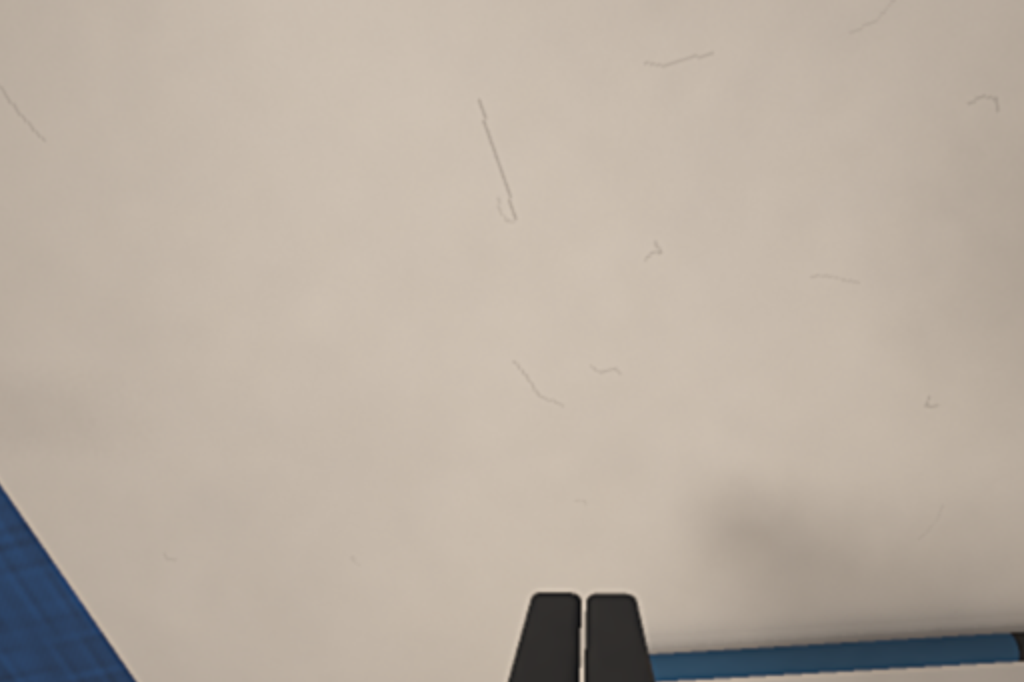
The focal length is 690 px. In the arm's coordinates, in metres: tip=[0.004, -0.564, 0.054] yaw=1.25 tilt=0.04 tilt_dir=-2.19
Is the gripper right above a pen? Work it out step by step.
Pen: at (859, 657)
Going straight down, the gripper lands at: (596, 434)
Offset right in the picture ≈ 0.076 m
Offset up in the picture ≈ -0.064 m
Picture right, in the arm's axes = (cos(yaw), sin(yaw)) = (cos(1.25), sin(1.25)) = (0.315, 0.949)
Picture up, in the arm's axes = (-sin(yaw), cos(yaw)) = (-0.949, 0.315)
Move = offset right × picture right + offset up × picture up = 0.076 × (0.315, 0.949) + (-0.064) × (-0.949, 0.315) = (0.085, 0.052) m
Goal = tip + move = (0.004, -0.564) + (0.085, 0.052) = (0.089, -0.512) m
Length of the move = √(0.085² + 0.052²) = 0.100 m
Lined up (within 0.02 m)? 0.100 ≥ 0.02, so no
